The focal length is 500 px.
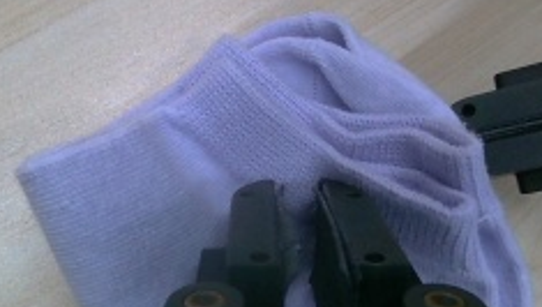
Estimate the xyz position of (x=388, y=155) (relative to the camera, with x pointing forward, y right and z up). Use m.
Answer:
(0.099, 0.023, -0.001)

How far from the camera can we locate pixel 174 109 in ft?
0.331

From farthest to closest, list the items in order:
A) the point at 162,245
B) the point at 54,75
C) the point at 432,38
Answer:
the point at 432,38 > the point at 54,75 > the point at 162,245

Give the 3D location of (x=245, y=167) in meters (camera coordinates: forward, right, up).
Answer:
(0.100, -0.005, -0.003)

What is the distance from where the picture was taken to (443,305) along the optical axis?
0.231 feet

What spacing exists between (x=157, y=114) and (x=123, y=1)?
0.128 ft

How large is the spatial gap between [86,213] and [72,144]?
0.018 meters

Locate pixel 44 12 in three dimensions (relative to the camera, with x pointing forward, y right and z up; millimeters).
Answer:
(117, -53, 33)

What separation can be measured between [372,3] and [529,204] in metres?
0.073

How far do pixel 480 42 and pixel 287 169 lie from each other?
86 mm

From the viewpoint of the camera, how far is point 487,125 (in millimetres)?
103

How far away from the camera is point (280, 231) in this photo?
0.085 meters

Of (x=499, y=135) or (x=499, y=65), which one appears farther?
(x=499, y=65)

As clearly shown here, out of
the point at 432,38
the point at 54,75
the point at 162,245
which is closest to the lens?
the point at 162,245

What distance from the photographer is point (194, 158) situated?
0.325 feet

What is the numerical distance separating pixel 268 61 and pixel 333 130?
22 millimetres

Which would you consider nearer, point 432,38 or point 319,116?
point 319,116

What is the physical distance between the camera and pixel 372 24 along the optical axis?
0.142m

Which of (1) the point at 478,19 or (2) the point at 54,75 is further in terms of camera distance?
(1) the point at 478,19

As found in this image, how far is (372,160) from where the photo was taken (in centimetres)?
9.9

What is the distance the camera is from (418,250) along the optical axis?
9.6 cm

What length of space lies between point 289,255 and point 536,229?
3.44 inches

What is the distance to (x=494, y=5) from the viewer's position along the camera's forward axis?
0.156m
